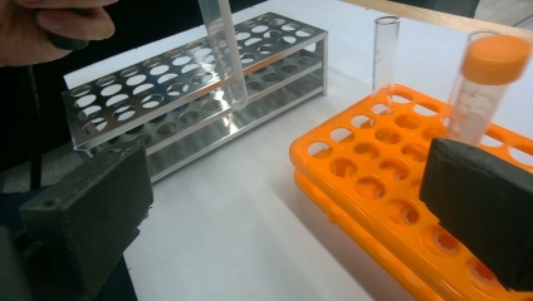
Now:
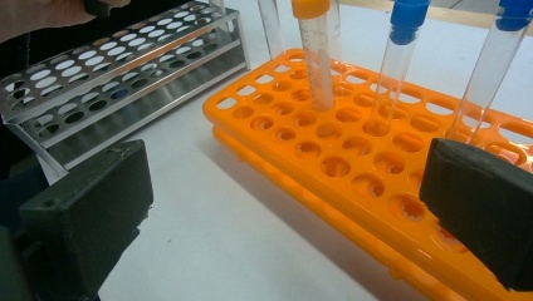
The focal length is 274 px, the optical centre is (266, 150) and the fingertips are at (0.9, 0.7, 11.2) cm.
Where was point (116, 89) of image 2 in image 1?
[186, 111]
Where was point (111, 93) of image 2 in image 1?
[180, 115]
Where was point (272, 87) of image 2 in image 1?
[369, 131]
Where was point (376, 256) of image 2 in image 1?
out of view
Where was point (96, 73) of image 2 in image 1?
[169, 95]
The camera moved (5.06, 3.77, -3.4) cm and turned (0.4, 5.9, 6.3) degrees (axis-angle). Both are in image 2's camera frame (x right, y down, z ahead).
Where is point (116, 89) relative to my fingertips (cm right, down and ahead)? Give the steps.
Match in image 1: (186, 111)
Lens distortion: small
Corrected for the turn = (186, 111) rotated by (-0.4, -5.9, -6.3) degrees = (151, 122)
Disparity in x = 151 - 116 = 35 px
Pixels from centre = 151 - 266 = -115 px
Depth = (focal length * move right - pixels from centre * move ahead) / disparity = (274 * 5.06 - (-115) * (-3.4)) / 35 = (1386.44 - 391) / 35 = 995.44 / 35 = 28.4 cm
Right of the camera = (x - centre x) * depth / focal length = (116 - 266) * 28.4 / 274 = -15.5 cm
Down from the camera = (y - centre y) * depth / focal length = (89 - 150) * 28.4 / 274 = -6.3 cm
From the fingertips = (right, down, depth) - fingertips = (-15.5, -6.3, 28.4) - (0.9, 0.7, 11.2) = (-16.4, -7.0, 17.2) cm
Between the fingers? no
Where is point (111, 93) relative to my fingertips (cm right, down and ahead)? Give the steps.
Match in image 1: (180, 115)
Lens distortion: small
Corrected for the turn = (180, 115) rotated by (-0.4, -5.9, -6.3) degrees = (145, 127)
Disparity in x = 145 - 111 = 34 px
Pixels from centre = 145 - 266 = -121 px
Depth = (focal length * move right - pixels from centre * move ahead) / disparity = (274 * 5.06 - (-121) * (-3.4)) / 34 = (1386.44 - 411.4) / 34 = 975.04 / 34 = 28.7 cm
Right of the camera = (x - centre x) * depth / focal length = (111 - 266) * 28.7 / 274 = -16.2 cm
Down from the camera = (y - centre y) * depth / focal length = (93 - 150) * 28.7 / 274 = -6.0 cm
From the fingertips = (right, down, depth) - fingertips = (-16.2, -6.0, 28.7) - (0.9, 0.7, 11.2) = (-17.1, -6.7, 17.5) cm
Between the fingers? no
